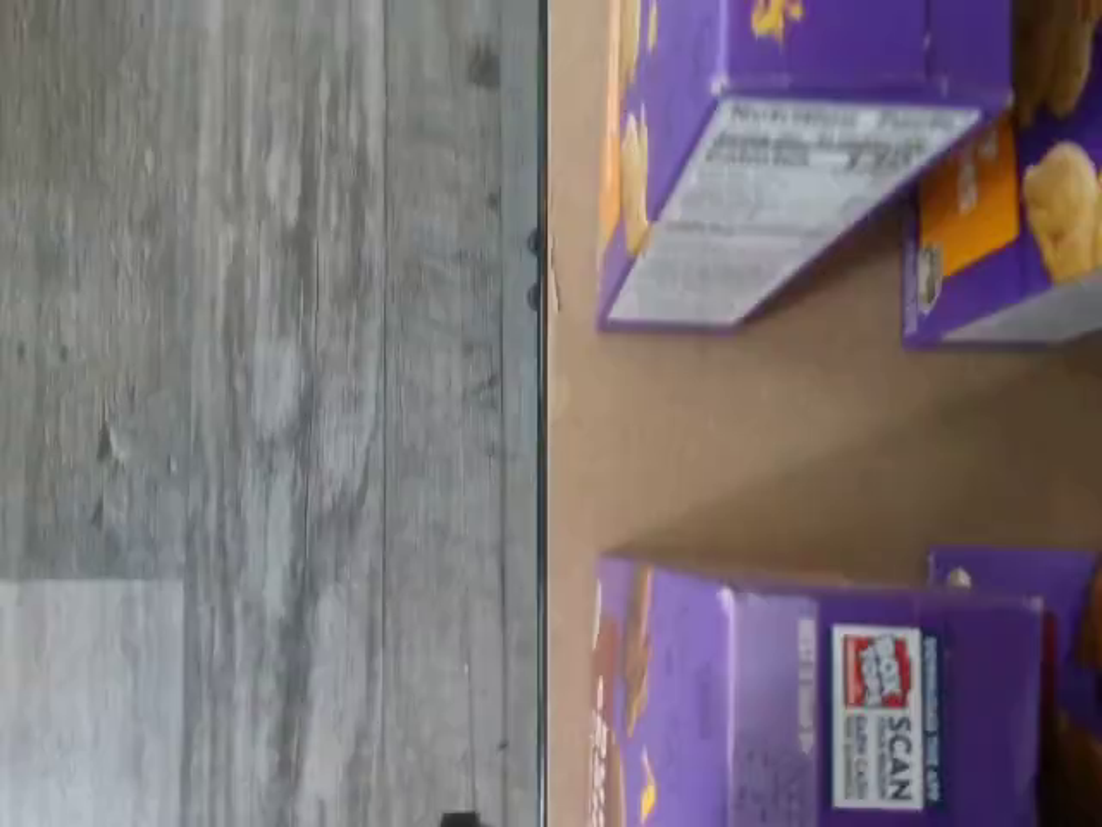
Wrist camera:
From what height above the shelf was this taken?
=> 0.350 m
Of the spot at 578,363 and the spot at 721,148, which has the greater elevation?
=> the spot at 721,148
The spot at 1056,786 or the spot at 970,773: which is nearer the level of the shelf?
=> the spot at 1056,786
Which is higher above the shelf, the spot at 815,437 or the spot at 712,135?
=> the spot at 712,135
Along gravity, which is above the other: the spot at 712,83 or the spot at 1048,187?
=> the spot at 712,83
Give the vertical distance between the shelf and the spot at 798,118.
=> 0.190 m
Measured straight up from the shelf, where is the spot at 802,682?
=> 0.203 m
